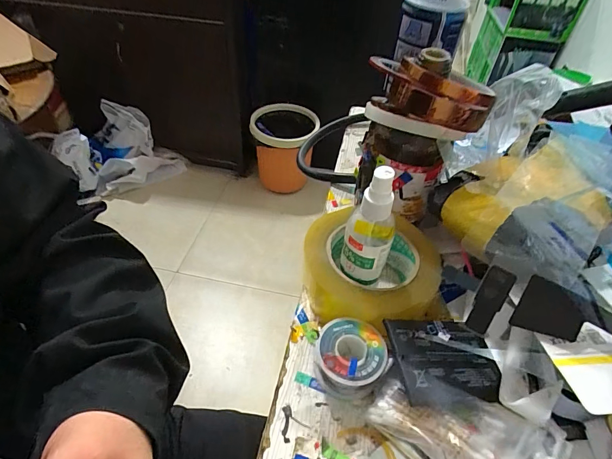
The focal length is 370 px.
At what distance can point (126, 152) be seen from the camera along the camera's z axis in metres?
1.534

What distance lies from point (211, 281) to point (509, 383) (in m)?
1.094

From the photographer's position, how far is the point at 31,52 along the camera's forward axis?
1.081m

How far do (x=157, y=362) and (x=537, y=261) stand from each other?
0.898 ft

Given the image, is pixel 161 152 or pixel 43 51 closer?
pixel 43 51

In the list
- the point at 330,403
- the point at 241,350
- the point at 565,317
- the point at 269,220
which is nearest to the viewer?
the point at 565,317

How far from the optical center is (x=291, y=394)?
0.283 metres

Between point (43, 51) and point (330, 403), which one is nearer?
point (330, 403)

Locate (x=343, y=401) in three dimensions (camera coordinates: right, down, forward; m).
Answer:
(0.029, 0.133, 0.283)

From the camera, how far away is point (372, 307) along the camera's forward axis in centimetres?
29.5

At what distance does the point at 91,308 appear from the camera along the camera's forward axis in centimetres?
26.6

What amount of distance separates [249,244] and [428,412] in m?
1.199

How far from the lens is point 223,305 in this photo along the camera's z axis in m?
1.194

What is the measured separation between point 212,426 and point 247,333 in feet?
2.192

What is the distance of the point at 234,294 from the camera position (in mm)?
1228

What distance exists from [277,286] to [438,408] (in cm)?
102.9

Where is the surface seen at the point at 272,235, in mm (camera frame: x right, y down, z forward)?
(-132, 25, 1447)

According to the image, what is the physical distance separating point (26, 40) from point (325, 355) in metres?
1.316

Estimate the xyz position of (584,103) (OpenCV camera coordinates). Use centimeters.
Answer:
(39.2, -17.7, 51.6)

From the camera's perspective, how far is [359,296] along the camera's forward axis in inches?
11.74

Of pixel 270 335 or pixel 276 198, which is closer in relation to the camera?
pixel 270 335

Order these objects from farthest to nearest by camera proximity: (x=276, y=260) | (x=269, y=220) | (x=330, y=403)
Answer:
(x=269, y=220) > (x=276, y=260) > (x=330, y=403)

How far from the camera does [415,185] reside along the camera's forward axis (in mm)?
353
